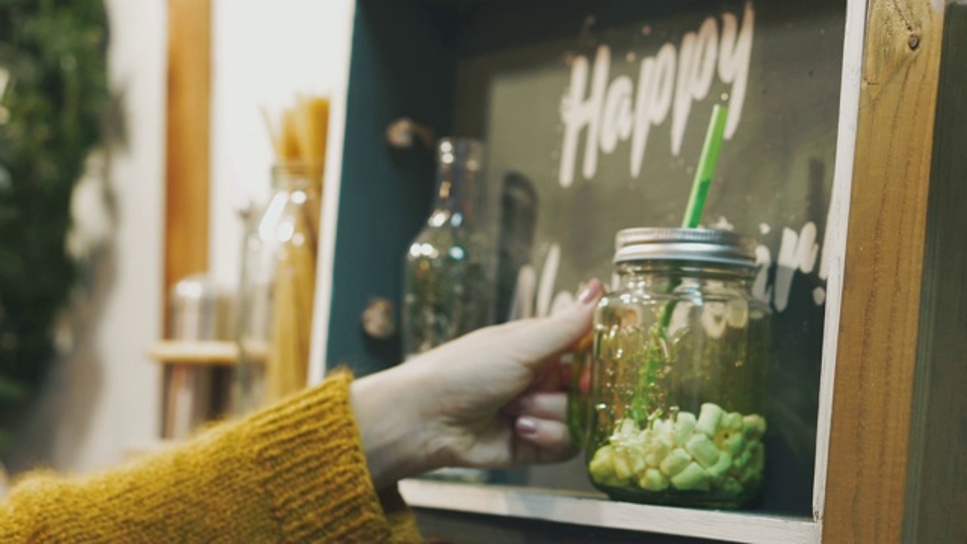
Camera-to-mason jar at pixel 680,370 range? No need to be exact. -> 931 millimetres
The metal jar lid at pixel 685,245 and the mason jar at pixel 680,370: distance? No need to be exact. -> 63 millimetres
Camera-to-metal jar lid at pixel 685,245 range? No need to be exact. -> 933 millimetres
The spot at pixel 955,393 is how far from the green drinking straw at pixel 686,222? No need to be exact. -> 164 millimetres
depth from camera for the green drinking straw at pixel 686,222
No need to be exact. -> 957 millimetres
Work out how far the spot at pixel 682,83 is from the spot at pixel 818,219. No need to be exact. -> 132 millimetres
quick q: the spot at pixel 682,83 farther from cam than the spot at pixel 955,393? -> yes
